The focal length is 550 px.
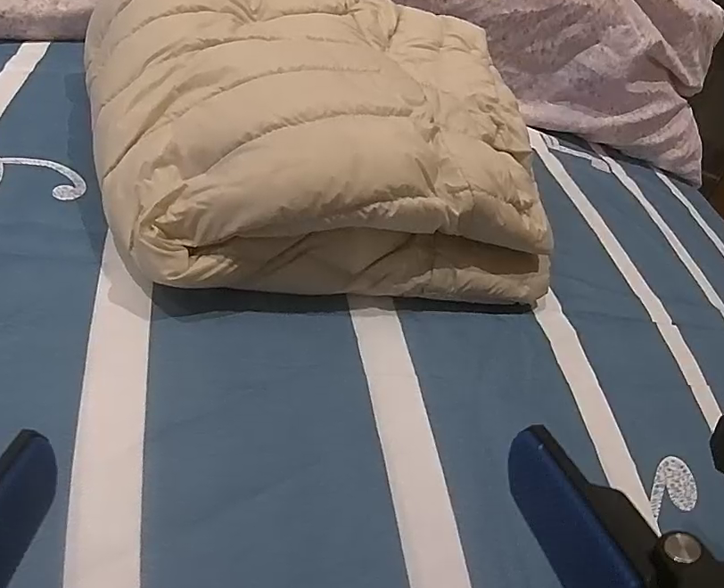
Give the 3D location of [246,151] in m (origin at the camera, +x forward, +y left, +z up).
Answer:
(0.232, 0.049, 0.062)

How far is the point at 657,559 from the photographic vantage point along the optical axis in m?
0.072

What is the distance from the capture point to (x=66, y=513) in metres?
0.168

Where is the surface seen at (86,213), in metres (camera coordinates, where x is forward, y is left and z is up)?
(0.283, 0.154, 0.046)

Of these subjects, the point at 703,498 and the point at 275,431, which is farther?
the point at 703,498

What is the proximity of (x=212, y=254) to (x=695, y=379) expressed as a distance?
1.125 feet

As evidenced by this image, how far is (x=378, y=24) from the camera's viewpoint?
1.212 feet

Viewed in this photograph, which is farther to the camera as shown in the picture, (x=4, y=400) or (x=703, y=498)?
(x=703, y=498)

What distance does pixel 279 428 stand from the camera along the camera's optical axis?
225mm

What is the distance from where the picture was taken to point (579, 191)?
1.665ft

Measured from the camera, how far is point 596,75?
0.594 m

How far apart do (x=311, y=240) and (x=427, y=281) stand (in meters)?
0.073

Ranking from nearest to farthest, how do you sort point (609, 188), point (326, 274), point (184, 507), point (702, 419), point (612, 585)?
1. point (612, 585)
2. point (184, 507)
3. point (326, 274)
4. point (702, 419)
5. point (609, 188)

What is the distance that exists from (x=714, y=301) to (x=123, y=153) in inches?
19.93

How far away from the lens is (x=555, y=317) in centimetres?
34.0

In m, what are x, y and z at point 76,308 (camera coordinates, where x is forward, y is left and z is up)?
(0.235, 0.133, -0.007)

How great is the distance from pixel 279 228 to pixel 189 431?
0.094 m

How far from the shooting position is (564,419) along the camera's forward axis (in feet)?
0.920

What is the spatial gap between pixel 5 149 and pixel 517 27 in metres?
0.523

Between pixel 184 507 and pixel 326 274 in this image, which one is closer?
pixel 184 507

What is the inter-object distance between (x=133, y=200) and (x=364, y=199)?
0.105 meters

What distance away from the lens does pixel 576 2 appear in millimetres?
539

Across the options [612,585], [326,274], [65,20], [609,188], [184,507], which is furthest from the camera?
[609,188]
